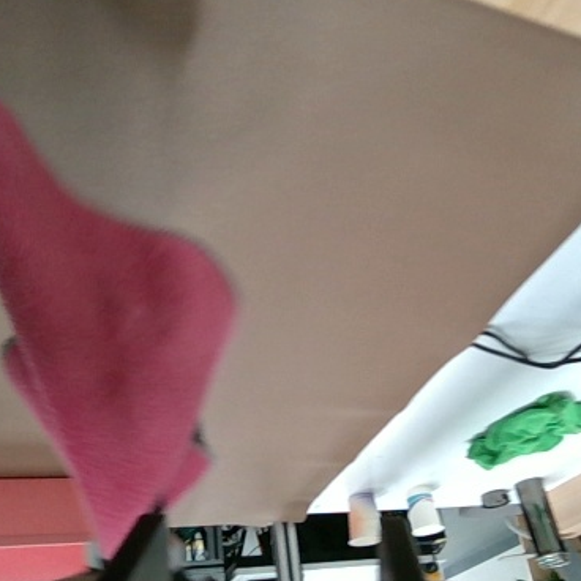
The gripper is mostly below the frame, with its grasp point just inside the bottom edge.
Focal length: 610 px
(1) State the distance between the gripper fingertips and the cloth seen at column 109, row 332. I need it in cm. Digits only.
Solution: 13.2
